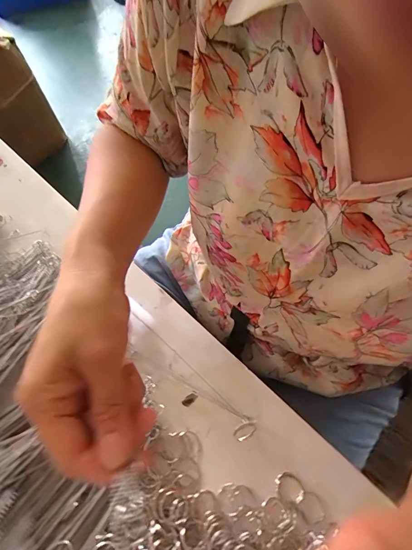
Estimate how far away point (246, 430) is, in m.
0.312
